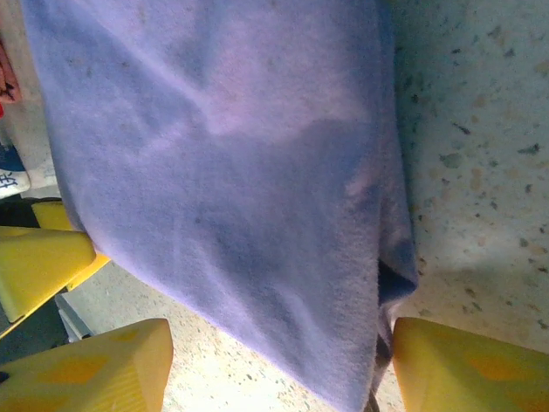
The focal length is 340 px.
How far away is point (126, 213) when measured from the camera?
139mm

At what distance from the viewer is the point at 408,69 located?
7.6 centimetres

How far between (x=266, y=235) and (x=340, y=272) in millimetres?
26

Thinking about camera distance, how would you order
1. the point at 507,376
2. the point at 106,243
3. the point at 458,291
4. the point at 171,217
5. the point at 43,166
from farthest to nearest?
the point at 43,166, the point at 106,243, the point at 171,217, the point at 458,291, the point at 507,376

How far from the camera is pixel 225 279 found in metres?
0.106

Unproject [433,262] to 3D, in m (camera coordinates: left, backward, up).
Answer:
(-0.040, -0.086, -0.014)

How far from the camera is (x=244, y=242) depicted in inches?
3.96

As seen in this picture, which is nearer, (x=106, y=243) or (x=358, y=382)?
(x=358, y=382)

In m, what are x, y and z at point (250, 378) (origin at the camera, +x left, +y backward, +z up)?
(0.013, -0.181, -0.092)

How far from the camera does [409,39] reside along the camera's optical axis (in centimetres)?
7.3

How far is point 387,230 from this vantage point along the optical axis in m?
0.082

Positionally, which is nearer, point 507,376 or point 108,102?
point 507,376

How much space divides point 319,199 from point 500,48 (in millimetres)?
44

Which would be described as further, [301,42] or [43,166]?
[43,166]

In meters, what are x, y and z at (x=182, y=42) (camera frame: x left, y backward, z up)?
(0.025, -0.093, 0.044)

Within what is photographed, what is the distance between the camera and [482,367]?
0.218 feet

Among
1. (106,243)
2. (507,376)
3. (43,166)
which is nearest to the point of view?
(507,376)

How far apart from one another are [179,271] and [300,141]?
0.072 m

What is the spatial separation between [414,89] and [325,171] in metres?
0.028

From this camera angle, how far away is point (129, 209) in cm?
13.8

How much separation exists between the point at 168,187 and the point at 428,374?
9.6cm

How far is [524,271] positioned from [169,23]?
0.108 m

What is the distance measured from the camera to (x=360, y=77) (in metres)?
0.063
